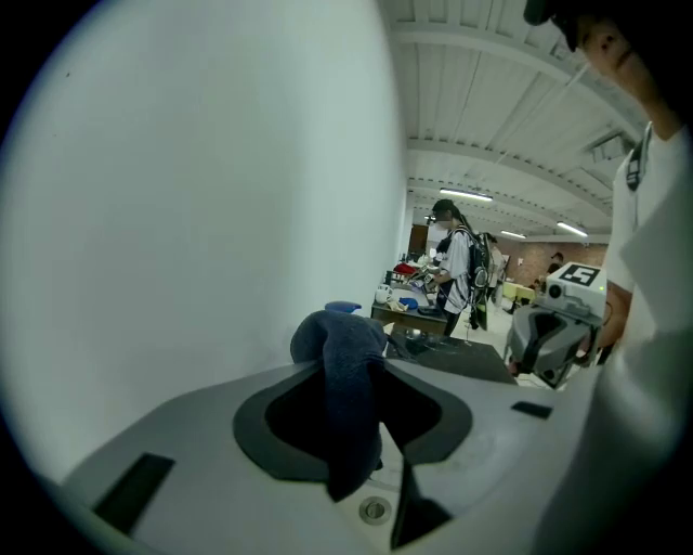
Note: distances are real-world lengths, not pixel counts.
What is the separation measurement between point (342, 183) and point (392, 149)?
2.969ft

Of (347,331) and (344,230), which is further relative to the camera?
(344,230)

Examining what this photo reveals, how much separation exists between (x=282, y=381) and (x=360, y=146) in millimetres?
527

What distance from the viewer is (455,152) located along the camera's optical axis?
196.3 centimetres

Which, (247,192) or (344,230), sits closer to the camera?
(247,192)

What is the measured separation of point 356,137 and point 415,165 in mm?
3382

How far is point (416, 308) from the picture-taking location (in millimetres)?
1035

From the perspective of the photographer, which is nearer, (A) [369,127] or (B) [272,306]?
(B) [272,306]

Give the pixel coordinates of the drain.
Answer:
(373, 507)

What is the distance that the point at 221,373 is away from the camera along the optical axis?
0.128m

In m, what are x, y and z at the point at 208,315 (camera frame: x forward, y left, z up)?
(0.116, 0.124, -0.034)

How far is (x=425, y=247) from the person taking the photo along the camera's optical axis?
4537mm

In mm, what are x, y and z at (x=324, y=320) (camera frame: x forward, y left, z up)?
(106, 17, -28)

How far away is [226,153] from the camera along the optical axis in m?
0.099

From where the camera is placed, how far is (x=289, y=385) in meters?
0.066

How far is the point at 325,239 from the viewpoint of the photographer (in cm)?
30.8

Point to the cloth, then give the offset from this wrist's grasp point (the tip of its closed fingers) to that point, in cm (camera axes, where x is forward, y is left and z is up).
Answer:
[338,357], offset (-2.3, 1.4, 0.8)

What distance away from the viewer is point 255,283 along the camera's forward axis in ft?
0.543

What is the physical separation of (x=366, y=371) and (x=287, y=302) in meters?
0.176
